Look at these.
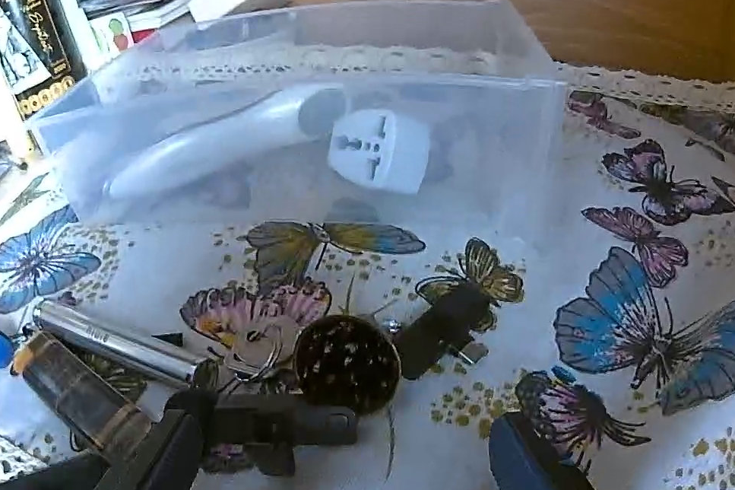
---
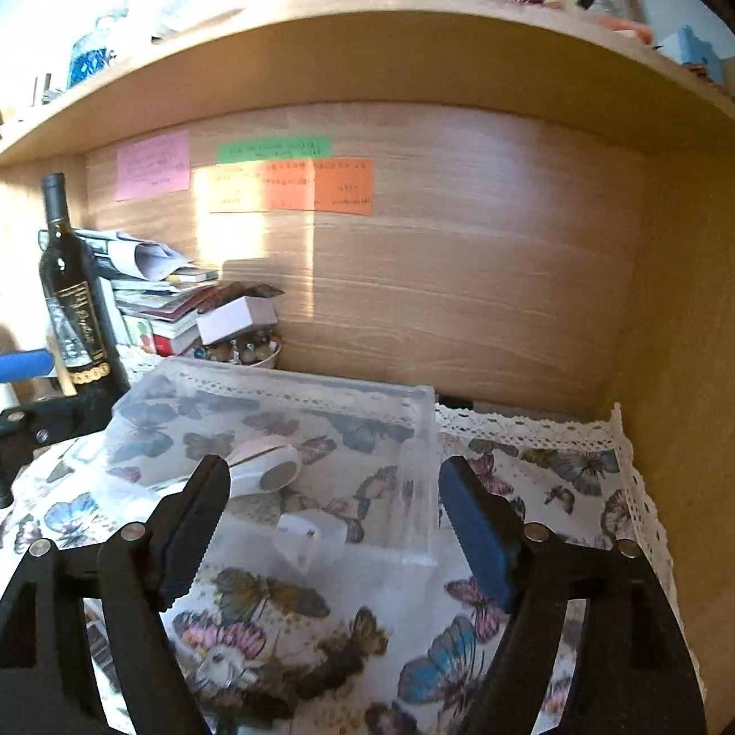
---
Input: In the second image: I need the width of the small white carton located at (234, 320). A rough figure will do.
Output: Approx. 0.04 metres.
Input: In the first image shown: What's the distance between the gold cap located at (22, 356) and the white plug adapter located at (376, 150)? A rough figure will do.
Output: Approx. 0.17 metres.
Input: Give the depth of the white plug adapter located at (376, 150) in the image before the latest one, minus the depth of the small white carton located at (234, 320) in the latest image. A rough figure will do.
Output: -0.19 metres.
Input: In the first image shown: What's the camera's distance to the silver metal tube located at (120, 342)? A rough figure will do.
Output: Approx. 0.16 metres.
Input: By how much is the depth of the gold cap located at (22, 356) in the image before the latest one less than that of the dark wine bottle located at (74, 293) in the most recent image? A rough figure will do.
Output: 0.12 metres.
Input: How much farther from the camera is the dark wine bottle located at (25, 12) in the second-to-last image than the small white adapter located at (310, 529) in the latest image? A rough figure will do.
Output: 0.06 metres.
